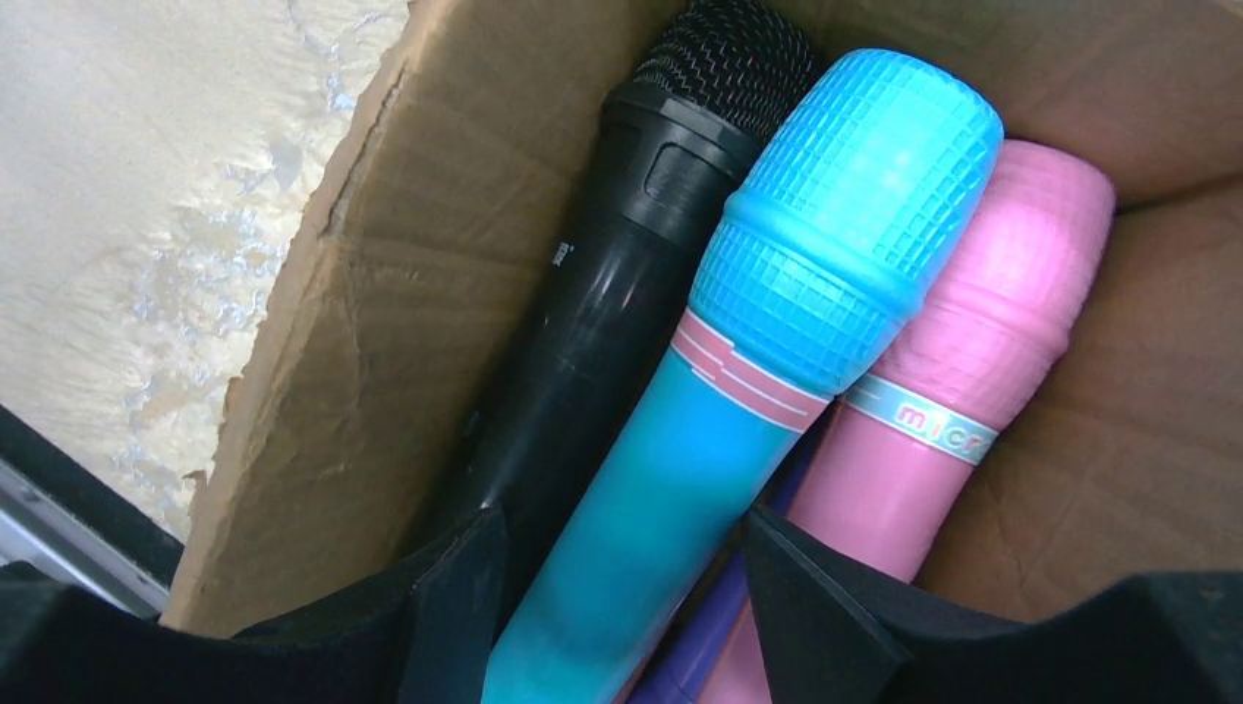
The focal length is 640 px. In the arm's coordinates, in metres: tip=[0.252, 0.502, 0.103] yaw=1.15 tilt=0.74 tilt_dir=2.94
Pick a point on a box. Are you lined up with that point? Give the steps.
Box: at (1103, 497)
Spot straight below the gripper: (622, 516)
Offset right in the picture: about 0.094 m
Offset up in the picture: about 0.010 m
Picture right, in the arm's axes = (cos(yaw), sin(yaw)) = (cos(1.15), sin(1.15)) = (0.408, 0.913)
Picture up, in the arm's axes = (-sin(yaw), cos(yaw)) = (-0.913, 0.408)
Move = offset right * picture right + offset up * picture up = 0.094 * (0.408, 0.913) + 0.010 * (-0.913, 0.408) = (0.029, 0.090) m
New position = tip + move = (0.252, 0.502) + (0.029, 0.090) = (0.281, 0.592) m
Length of the move = sqrt(0.029^2 + 0.090^2) = 0.095 m
Lined up (within 0.02 m)? 0.095 >= 0.02, so no
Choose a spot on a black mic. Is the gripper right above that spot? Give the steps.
Black mic: at (727, 74)
Spot straight below the gripper: (622, 516)
Offset right in the picture: about 0.024 m
Offset up in the picture: about 0.100 m
Picture right, in the arm's axes = (cos(yaw), sin(yaw)) = (cos(1.15), sin(1.15)) = (0.408, 0.913)
Picture up, in the arm's axes = (-sin(yaw), cos(yaw)) = (-0.913, 0.408)
Move = offset right * picture right + offset up * picture up = 0.024 * (0.408, 0.913) + 0.100 * (-0.913, 0.408) = (-0.082, 0.063) m
New position = tip + move = (0.252, 0.502) + (-0.082, 0.063) = (0.170, 0.565) m
Length of the move = sqrt((-0.082)^2 + 0.063^2) = 0.103 m
Lined up (within 0.02 m)? 0.103 >= 0.02, so no
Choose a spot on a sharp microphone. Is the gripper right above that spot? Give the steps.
Sharp microphone: at (852, 204)
Spot straight below the gripper: (622, 516)
Offset right in the picture: about 0.047 m
Offset up in the picture: about 0.064 m
Picture right, in the arm's axes = (cos(yaw), sin(yaw)) = (cos(1.15), sin(1.15)) = (0.408, 0.913)
Picture up, in the arm's axes = (-sin(yaw), cos(yaw)) = (-0.913, 0.408)
Move = offset right * picture right + offset up * picture up = 0.047 * (0.408, 0.913) + 0.064 * (-0.913, 0.408) = (-0.039, 0.069) m
New position = tip + move = (0.252, 0.502) + (-0.039, 0.069) = (0.213, 0.571) m
Length of the move = sqrt((-0.039)^2 + 0.069^2) = 0.079 m
Lined up (within 0.02 m)? 0.079 >= 0.02, so no
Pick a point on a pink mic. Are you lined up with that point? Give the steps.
Pink mic: at (943, 392)
Spot straight below the gripper: (622, 516)
Offset right in the picture: about 0.071 m
Offset up in the picture: about 0.028 m
Picture right, in the arm's axes = (cos(yaw), sin(yaw)) = (cos(1.15), sin(1.15)) = (0.408, 0.913)
Picture up, in the arm's axes = (-sin(yaw), cos(yaw)) = (-0.913, 0.408)
Move = offset right * picture right + offset up * picture up = 0.071 * (0.408, 0.913) + 0.028 * (-0.913, 0.408) = (0.003, 0.076) m
New position = tip + move = (0.252, 0.502) + (0.003, 0.076) = (0.255, 0.578) m
Length of the move = sqrt(0.003^2 + 0.076^2) = 0.076 m
Lined up (within 0.02 m)? 0.076 >= 0.02, so no
